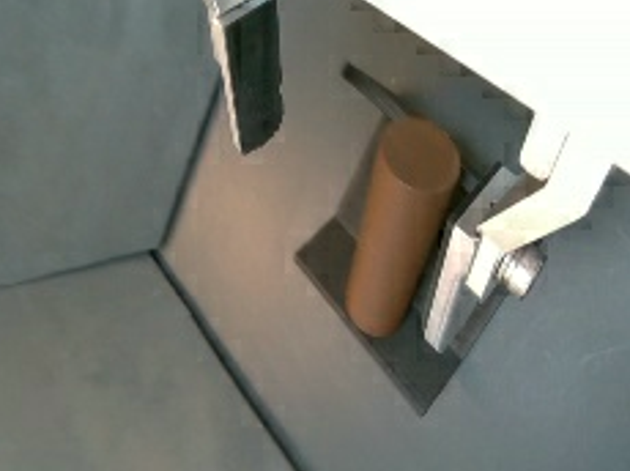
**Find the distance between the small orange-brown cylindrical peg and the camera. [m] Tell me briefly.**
0.203 meters from the camera.

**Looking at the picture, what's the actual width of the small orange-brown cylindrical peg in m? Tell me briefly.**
0.038 meters

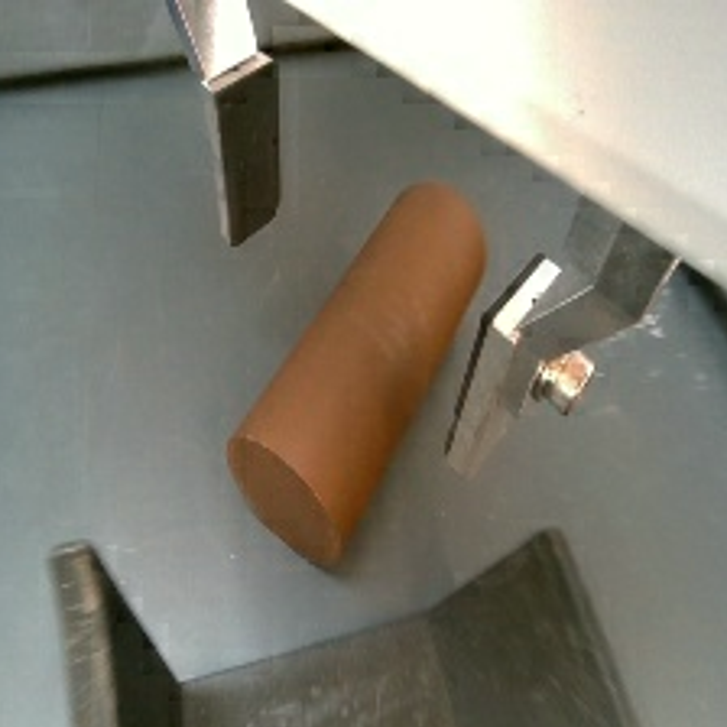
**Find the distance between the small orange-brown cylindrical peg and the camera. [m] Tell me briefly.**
0.131 meters from the camera.

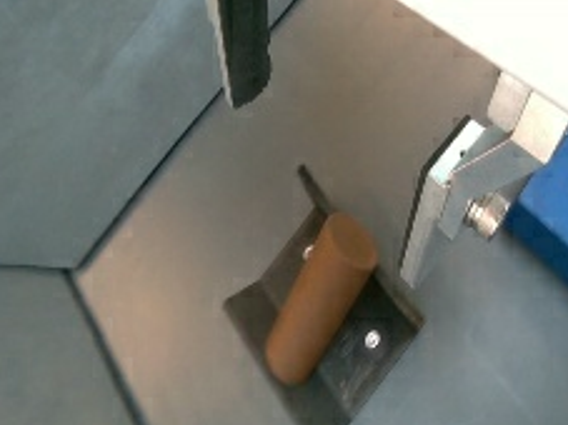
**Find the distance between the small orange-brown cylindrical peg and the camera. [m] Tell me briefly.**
0.255 meters from the camera.

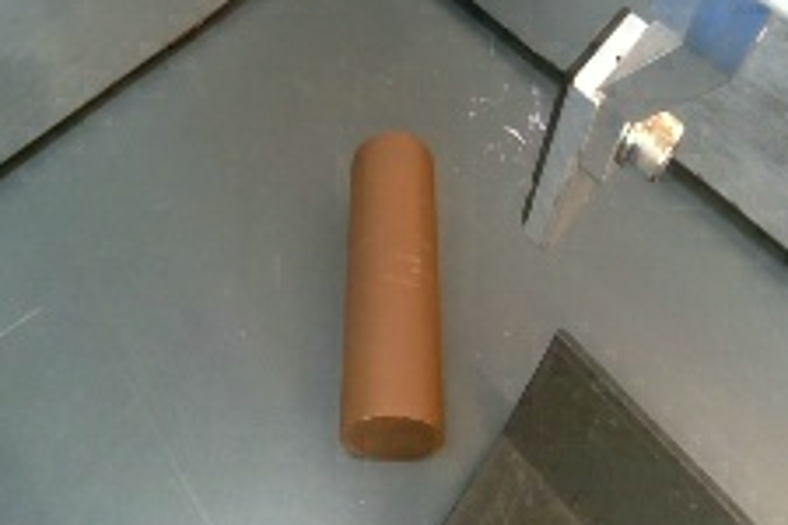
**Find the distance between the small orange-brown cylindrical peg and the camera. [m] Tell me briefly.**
0.211 meters from the camera.

